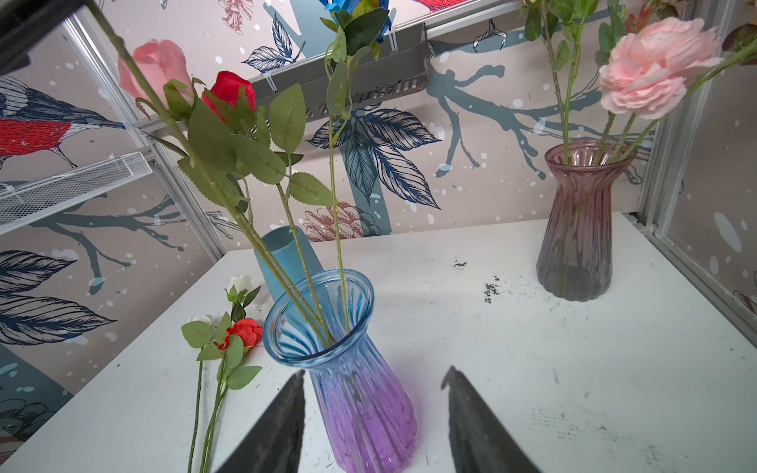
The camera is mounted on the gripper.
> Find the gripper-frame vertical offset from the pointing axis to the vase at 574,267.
14.0 centimeters down
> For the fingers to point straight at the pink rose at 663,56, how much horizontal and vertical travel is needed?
23.9 centimeters right, then 11.1 centimeters up
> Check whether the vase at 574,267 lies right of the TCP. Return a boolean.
true
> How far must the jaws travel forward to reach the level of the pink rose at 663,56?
approximately 19.1 centimeters
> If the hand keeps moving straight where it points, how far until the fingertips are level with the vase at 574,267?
approximately 27.6 centimeters
